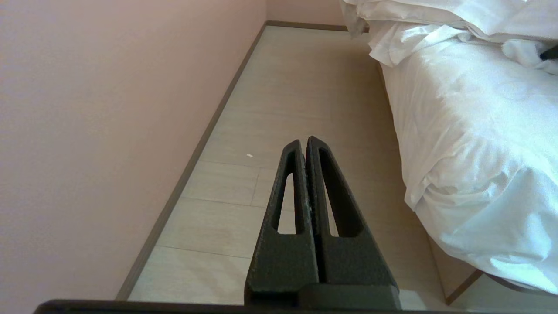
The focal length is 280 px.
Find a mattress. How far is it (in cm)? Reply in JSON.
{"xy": [473, 103], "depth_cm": 49.0}
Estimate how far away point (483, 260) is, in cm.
52.1
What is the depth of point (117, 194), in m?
0.66
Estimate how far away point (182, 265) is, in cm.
82.9
